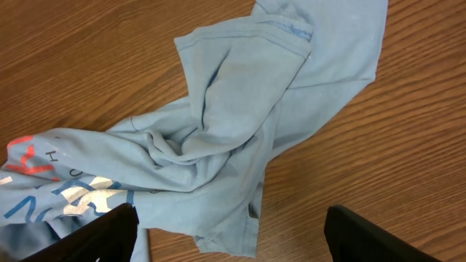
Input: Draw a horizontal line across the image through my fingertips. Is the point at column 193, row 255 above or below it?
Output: The point at column 193, row 255 appears below the fingertips in the image.
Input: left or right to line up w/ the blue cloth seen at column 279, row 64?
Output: Right.
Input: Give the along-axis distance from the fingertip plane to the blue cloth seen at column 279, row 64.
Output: Around 8.2 in to go.
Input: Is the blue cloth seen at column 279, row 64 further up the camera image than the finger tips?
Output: Yes.
